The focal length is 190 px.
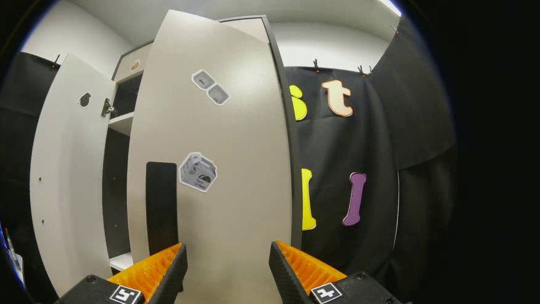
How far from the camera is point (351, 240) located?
2.522 ft

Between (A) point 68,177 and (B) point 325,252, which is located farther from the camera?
(B) point 325,252

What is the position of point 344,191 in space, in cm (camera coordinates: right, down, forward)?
(37.1, 19.3, 81.6)

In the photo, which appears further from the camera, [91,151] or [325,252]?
[325,252]

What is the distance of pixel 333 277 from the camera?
0.084 m

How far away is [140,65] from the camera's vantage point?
15.94 inches

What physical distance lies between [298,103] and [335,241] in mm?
779

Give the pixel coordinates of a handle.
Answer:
(161, 207)

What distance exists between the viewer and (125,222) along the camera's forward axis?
418 millimetres

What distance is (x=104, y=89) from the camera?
0.347 m

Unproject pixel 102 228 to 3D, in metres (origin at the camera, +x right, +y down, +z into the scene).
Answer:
(-0.447, 0.222, 0.304)

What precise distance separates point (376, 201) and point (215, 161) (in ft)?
2.948

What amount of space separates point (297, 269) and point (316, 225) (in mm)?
757

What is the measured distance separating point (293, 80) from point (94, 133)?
3.027 feet

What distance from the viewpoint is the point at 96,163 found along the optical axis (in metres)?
0.330

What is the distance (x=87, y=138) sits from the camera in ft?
0.981

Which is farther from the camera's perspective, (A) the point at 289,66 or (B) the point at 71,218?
(A) the point at 289,66

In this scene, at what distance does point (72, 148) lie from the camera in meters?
0.242
